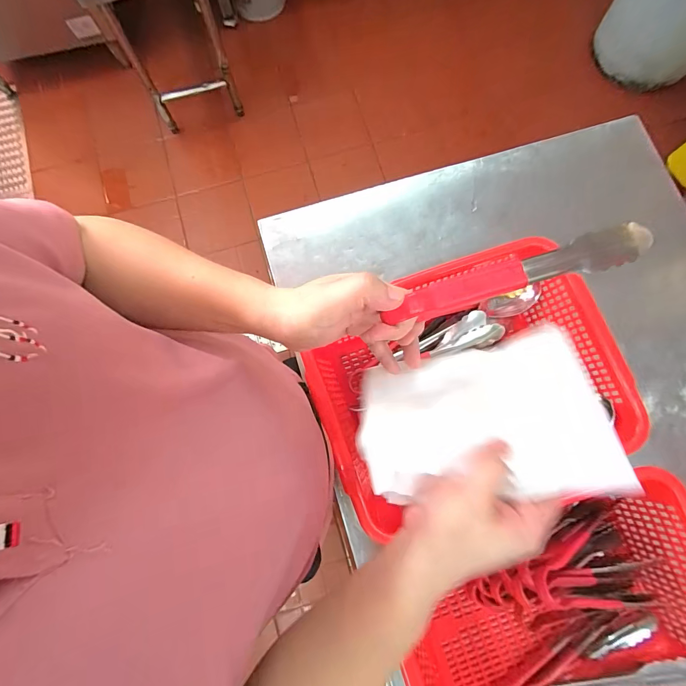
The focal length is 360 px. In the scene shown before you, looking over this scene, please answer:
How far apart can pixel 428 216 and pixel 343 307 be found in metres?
0.54

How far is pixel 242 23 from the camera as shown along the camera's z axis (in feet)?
6.65

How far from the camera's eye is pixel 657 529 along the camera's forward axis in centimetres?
51.9

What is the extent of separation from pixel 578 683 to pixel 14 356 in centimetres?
75.7

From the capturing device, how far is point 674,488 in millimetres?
466

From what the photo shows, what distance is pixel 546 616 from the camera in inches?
19.54

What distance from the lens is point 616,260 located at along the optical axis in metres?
0.28

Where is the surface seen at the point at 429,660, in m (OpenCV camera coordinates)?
(0.132, 0.484, 0.543)

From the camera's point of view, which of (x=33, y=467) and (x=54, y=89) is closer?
(x=33, y=467)

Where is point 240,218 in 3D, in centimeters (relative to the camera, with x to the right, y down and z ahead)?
(-49.0, -59.9, 170.9)

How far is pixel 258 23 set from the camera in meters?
2.04

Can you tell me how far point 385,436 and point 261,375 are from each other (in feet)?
0.43

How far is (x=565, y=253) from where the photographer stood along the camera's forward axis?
28.1 centimetres

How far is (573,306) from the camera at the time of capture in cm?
54.2

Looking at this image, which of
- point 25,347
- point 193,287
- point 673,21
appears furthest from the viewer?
point 673,21

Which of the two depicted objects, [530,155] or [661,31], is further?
[661,31]

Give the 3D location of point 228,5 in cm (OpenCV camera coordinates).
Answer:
(-61.8, -183.1, 193.2)

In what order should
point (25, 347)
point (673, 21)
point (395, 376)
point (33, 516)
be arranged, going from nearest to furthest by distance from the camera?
point (33, 516) → point (25, 347) → point (395, 376) → point (673, 21)

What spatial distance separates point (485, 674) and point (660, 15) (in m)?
2.34

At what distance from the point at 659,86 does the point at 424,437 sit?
2.40 meters

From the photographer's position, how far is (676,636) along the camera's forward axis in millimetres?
537

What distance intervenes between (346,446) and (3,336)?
1.307 feet

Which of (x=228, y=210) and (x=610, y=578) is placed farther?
(x=228, y=210)
